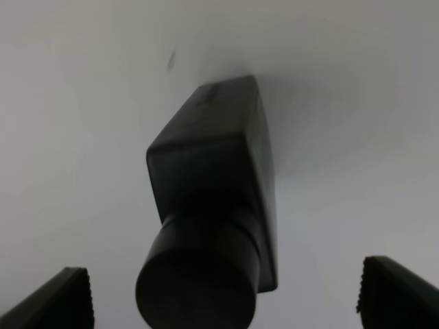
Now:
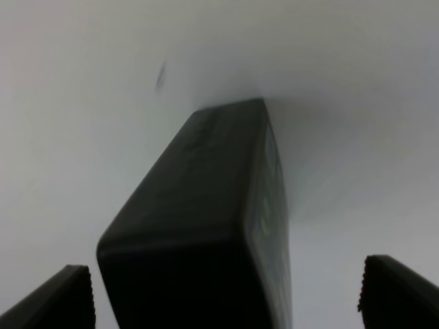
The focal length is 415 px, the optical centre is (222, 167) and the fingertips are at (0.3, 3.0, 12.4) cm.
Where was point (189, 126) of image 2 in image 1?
[197, 93]
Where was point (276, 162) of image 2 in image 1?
[266, 124]
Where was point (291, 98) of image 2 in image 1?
[278, 75]
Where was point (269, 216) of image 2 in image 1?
[261, 148]
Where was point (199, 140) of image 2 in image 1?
[208, 99]
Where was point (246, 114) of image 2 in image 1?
[242, 85]
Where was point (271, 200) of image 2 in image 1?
[265, 144]
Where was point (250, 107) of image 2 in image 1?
[244, 81]
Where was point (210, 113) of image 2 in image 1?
[212, 85]
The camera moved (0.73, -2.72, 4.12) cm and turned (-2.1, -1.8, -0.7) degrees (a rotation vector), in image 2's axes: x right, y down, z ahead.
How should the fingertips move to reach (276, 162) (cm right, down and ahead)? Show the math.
Match in image 1: (266, 124)
Lens distortion: small
Corrected for the turn = (266, 124) rotated by (2.1, 1.8, 0.7) degrees = (280, 109)
Shift in y = 109 - 162 = -53 px
Pixels from centre = 109 - 167 = -58 px
Depth = (focal length · move down - pixels from centre · move ahead) / shift = (415 · (-2.72) - (-58) · 4.12) / (-53) = (-1128.8 - (-238.96)) / (-53) = -889.84 / (-53) = 16.8 cm
Right of the camera = (x - centre x) · depth / focal length = (276 - 222) · 16.8 / 415 = 2.2 cm
Down from the camera = (y - centre y) · depth / focal length = (162 - 167) · 16.8 / 415 = -0.2 cm
Offset = (right, down, depth) - fingertips = (2.2, -0.2, 16.8) - (0.3, 3.0, 12.4) = (1.9, -3.2, 4.4) cm
Would the fingertips close on that exact spot? no
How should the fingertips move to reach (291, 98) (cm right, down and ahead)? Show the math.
Match in image 1: (278, 75)
Lens distortion: small
Corrected for the turn = (278, 75) rotated by (2.1, 1.8, 0.7) degrees = (293, 59)
Shift in y = 59 - 98 = -39 px
Pixels from centre = 59 - 167 = -108 px
Depth = (focal length · move down - pixels from centre · move ahead) / shift = (415 · (-2.72) - (-108) · 4.12) / (-39) = (-1128.8 - (-444.96)) / (-39) = -683.84 / (-39) = 17.5 cm
Right of the camera = (x - centre x) · depth / focal length = (291 - 222) · 17.5 / 415 = 2.9 cm
Down from the camera = (y - centre y) · depth / focal length = (98 - 167) · 17.5 / 415 = -2.9 cm
Offset = (right, down, depth) - fingertips = (2.9, -2.9, 17.5) - (0.3, 3.0, 12.4) = (2.6, -5.9, 5.1) cm
Would the fingertips close on that exact spot? no
